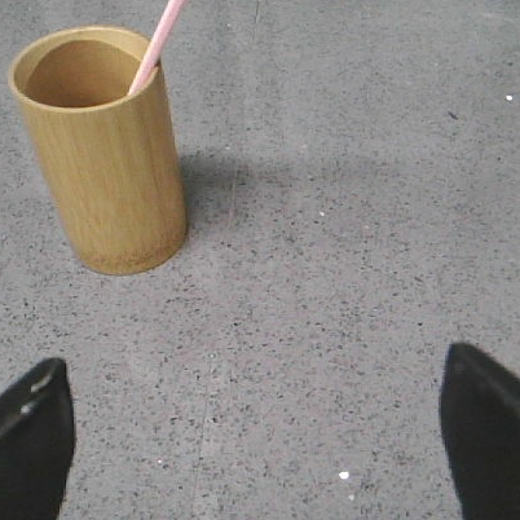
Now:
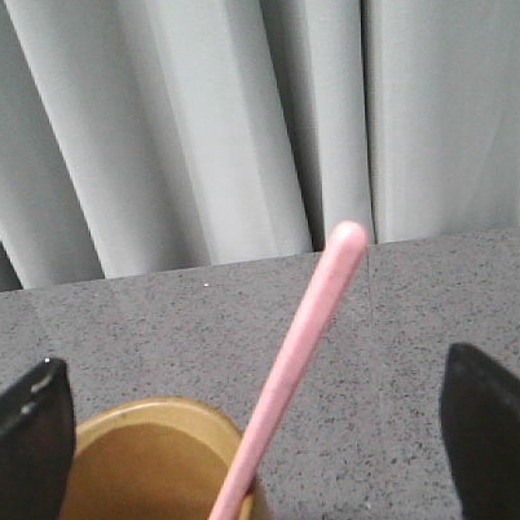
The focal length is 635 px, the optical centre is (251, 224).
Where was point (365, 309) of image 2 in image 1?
[248, 43]
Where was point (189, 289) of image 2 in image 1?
[110, 13]
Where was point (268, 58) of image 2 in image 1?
out of view
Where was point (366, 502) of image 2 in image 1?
[226, 147]
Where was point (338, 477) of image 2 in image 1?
[210, 134]
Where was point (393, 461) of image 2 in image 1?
[248, 128]
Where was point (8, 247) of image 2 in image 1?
out of view
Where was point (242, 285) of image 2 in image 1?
[154, 15]
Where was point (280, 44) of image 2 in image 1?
out of view
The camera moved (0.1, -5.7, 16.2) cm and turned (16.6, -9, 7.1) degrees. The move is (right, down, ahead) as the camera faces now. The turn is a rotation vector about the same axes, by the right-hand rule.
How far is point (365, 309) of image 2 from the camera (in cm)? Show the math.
Match in image 1: (248, 43)
Lens distortion: small
Without the rotation = (248, 43) rotated by (-16.6, 9, -7.1) degrees = (337, 226)
Shift in y = 226 - 309 = -83 px
Pixels from centre = 226 - 224 = 2 px
Depth = (focal length * move down - pixels from centre * move ahead) / shift = (635 * (-5.7) - 2 * 16.2) / (-83) = (-3619.5 - 32.4) / (-83) = -3651.9 / (-83) = 44.0 cm
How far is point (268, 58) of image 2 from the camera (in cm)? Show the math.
Match in image 1: out of view, so can't triangulate
Depth by eye ≈ 46.4 cm
